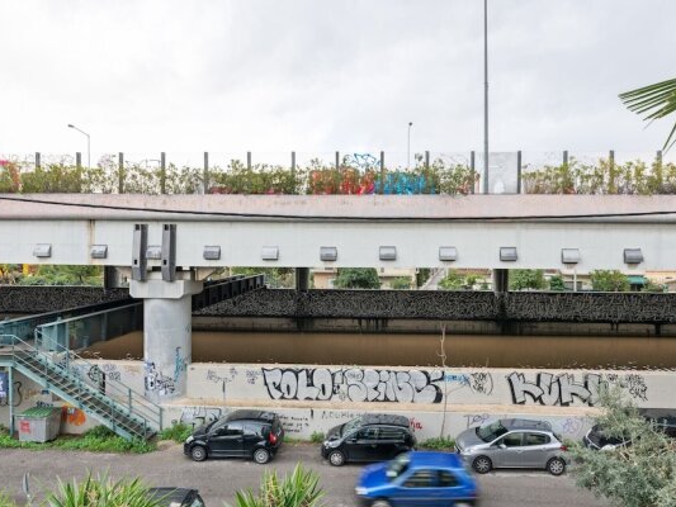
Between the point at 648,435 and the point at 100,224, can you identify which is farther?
the point at 100,224

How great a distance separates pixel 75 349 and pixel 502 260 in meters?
15.1

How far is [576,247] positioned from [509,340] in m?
19.4

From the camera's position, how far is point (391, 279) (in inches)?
2696

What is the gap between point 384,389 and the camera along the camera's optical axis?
1626 centimetres

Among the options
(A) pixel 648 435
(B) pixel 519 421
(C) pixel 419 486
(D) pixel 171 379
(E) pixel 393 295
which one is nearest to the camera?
(A) pixel 648 435

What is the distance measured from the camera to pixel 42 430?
15224 millimetres

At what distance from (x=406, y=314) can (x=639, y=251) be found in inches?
878

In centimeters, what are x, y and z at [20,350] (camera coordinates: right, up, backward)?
(-968, -297, -1579)

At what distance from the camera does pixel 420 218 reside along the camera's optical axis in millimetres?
16935

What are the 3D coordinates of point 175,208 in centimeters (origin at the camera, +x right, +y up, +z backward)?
(-555, 154, -1751)

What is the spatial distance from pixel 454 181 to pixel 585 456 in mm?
10532

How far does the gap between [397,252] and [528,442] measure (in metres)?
7.02

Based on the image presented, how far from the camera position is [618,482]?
25.8ft

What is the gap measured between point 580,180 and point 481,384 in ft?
25.2

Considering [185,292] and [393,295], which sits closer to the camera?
[185,292]

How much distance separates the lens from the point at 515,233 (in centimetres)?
1677

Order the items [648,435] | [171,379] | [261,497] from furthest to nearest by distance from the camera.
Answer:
[171,379] → [648,435] → [261,497]

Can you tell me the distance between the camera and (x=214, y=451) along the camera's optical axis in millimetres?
14124

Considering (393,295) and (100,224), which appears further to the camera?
(393,295)

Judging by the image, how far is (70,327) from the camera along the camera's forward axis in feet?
58.2

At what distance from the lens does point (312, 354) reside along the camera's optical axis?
30.4 m

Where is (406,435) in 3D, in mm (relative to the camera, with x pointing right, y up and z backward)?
(1886, -4992, -13822)
